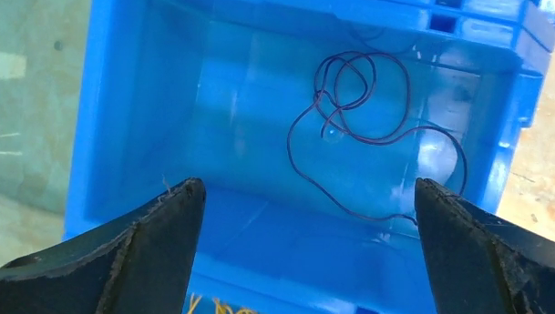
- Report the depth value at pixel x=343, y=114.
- 11.3 in.
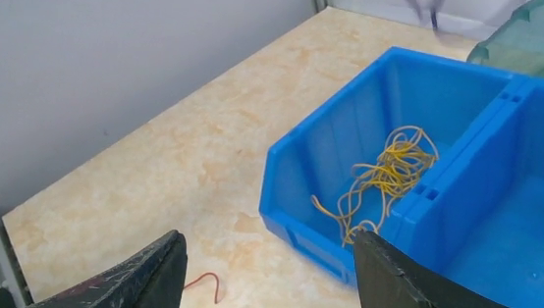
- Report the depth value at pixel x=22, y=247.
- 22.8 in.
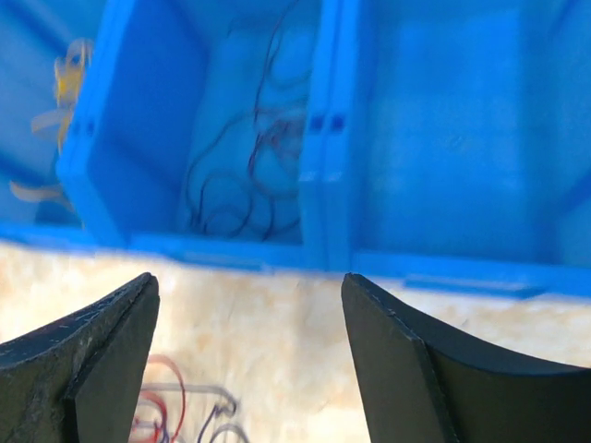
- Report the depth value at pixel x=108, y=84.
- 9.6 in.
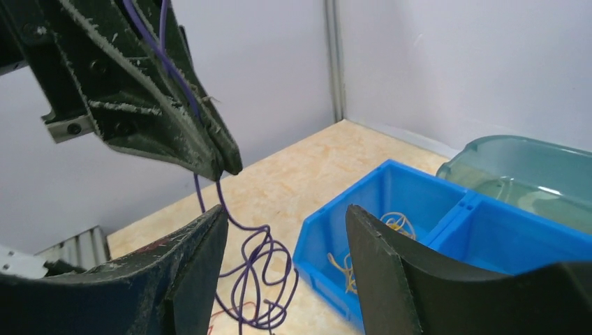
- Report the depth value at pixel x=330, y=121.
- 38.7 in.
